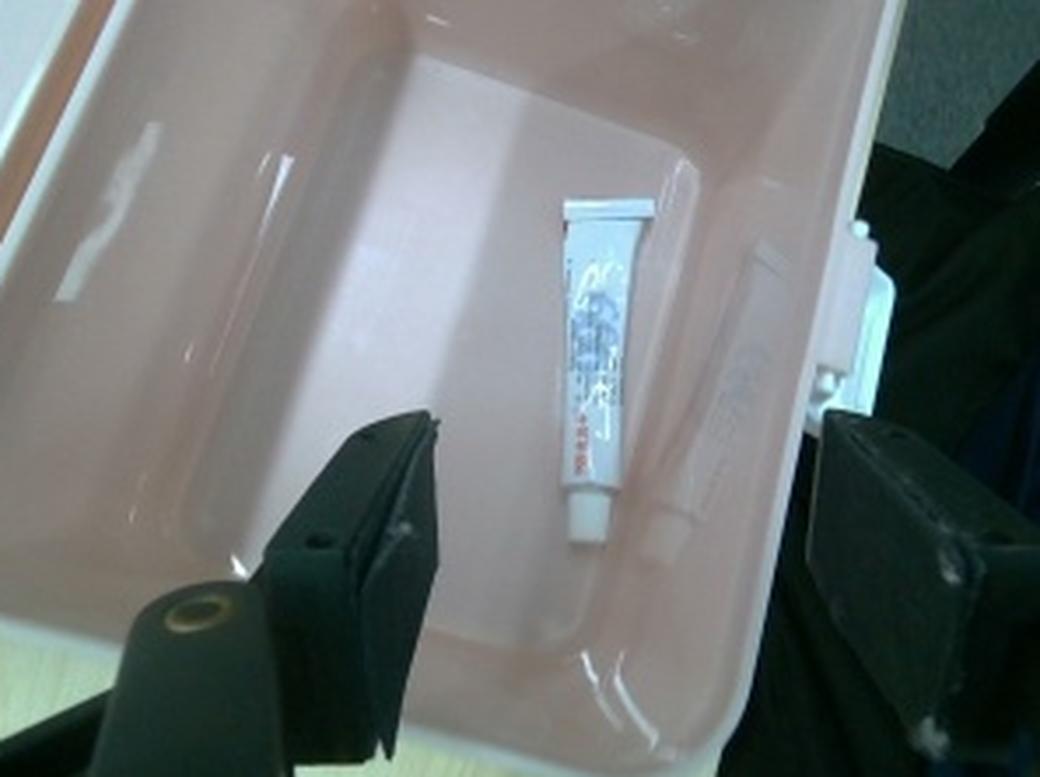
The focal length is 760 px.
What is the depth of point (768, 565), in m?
0.15
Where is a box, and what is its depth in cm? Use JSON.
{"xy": [271, 274], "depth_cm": 26.9}
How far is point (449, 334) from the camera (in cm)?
27.9
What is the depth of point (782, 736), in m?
0.37
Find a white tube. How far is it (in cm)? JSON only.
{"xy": [600, 222], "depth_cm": 28.7}
